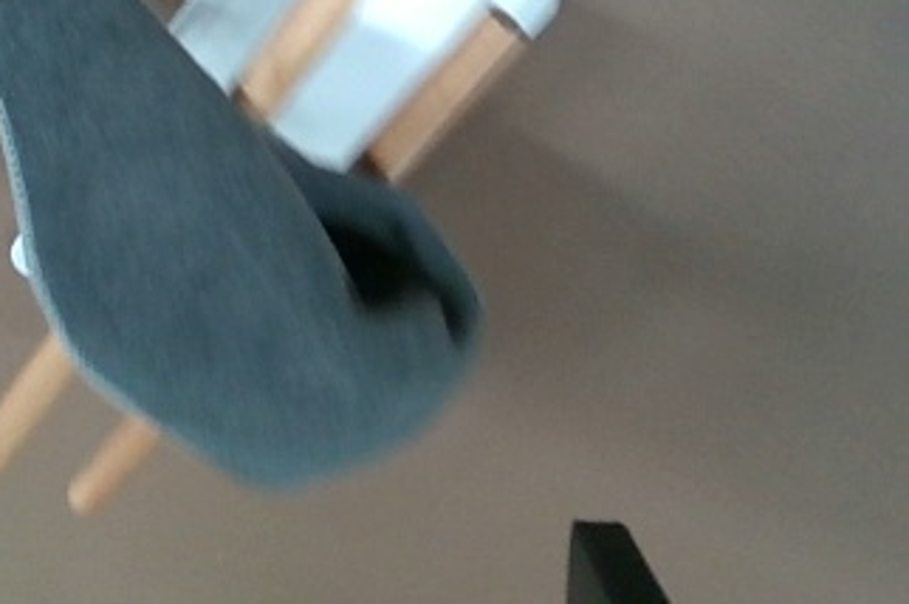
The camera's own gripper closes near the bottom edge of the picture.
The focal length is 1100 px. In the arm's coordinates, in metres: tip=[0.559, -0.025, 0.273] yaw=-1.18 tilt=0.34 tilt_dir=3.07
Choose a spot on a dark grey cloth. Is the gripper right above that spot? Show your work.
Dark grey cloth: pixel (266, 303)
Where the gripper would land: (363, 185)
Gap right in the picture ≈ -0.014 m
Gap up in the picture ≈ -0.002 m
Picture right, in the arm's axes = (cos(yaw), sin(yaw)) = (cos(-1.18), sin(-1.18)) = (0.381, -0.925)
Picture up, in the arm's axes = (-sin(yaw), cos(yaw)) = (0.925, 0.381)
Move = gap right * picture right + gap up * picture up = -0.014 * (0.381, -0.925) + (-0.002) * (0.925, 0.381) = (-0.007, 0.012) m
Target = tip + move = (0.559, -0.025) + (-0.007, 0.012) = (0.552, -0.013) m
Distance to move = sqrt((-0.007)^2 + 0.012^2) = 0.014 m
Lined up (within 0.02 m)? 0.014 < 0.02, so yes
